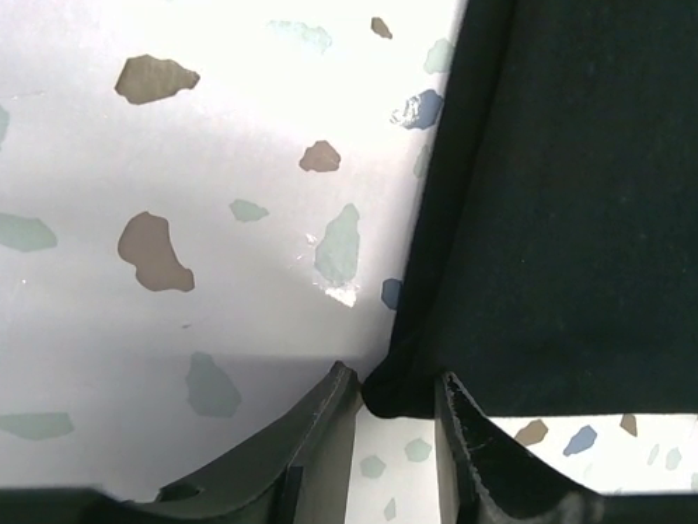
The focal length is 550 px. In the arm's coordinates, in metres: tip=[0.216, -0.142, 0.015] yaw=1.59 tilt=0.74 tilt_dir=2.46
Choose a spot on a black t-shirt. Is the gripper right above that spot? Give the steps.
Black t-shirt: pixel (624, 161)
Going straight down, the gripper lands at: (378, 370)
Gap right in the picture ≈ 0.088 m
Gap up in the picture ≈ 0.056 m
Picture right, in the arm's axes = (cos(yaw), sin(yaw)) = (cos(1.59), sin(1.59)) = (-0.019, 1.000)
Picture up, in the arm's axes = (-sin(yaw), cos(yaw)) = (-1.000, -0.019)
Move = gap right × picture right + gap up × picture up = 0.088 × (-0.019, 1.000) + 0.056 × (-1.000, -0.019) = (-0.058, 0.087) m
Target = tip + move = (0.216, -0.142) + (-0.058, 0.087) = (0.158, -0.055) m
Distance to move = √((-0.058)² + 0.087²) = 0.105 m
Lined up (within 0.02 m)? 0.105 ≥ 0.02, so no
